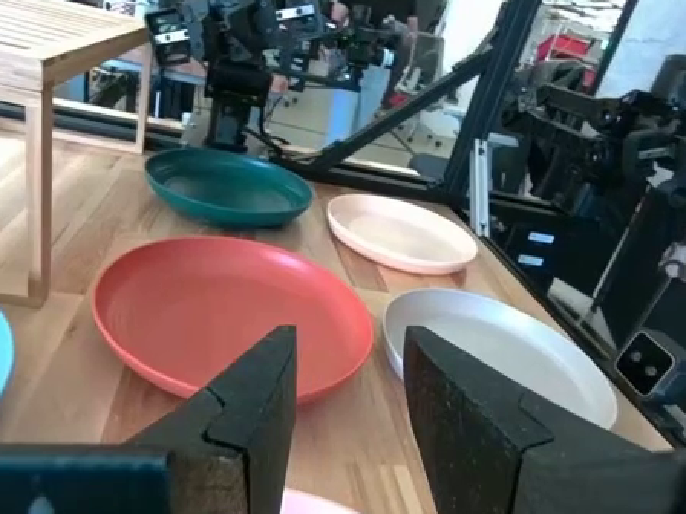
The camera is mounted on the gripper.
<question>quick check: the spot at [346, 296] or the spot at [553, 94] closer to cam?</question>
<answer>The closer one is the spot at [346, 296].</answer>
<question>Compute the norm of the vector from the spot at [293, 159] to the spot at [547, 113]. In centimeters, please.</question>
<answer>60.1 centimetres or so.</answer>
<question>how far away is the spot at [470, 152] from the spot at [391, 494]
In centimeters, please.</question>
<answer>roughly 61.2 centimetres</answer>
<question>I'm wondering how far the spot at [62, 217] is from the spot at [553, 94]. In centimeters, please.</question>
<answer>Looks like 92.0 centimetres.</answer>
